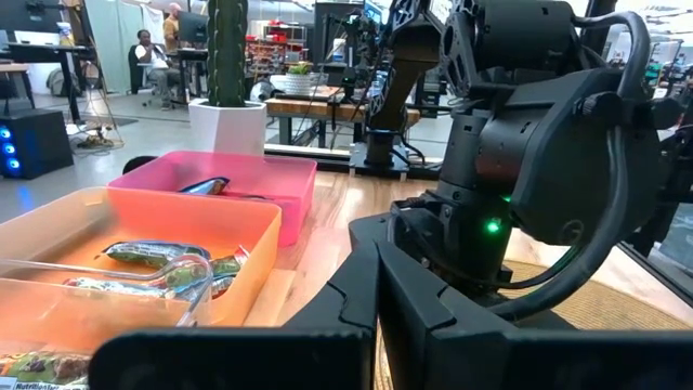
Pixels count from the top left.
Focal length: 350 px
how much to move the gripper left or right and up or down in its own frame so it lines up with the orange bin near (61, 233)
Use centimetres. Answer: To center the orange bin near (61, 233) on the tool axis, the gripper moves 34.3 centimeters to the left and 11.9 centimeters down.
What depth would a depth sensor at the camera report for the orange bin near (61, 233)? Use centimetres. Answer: The camera is 39.9 centimeters from the orange bin near (61, 233).
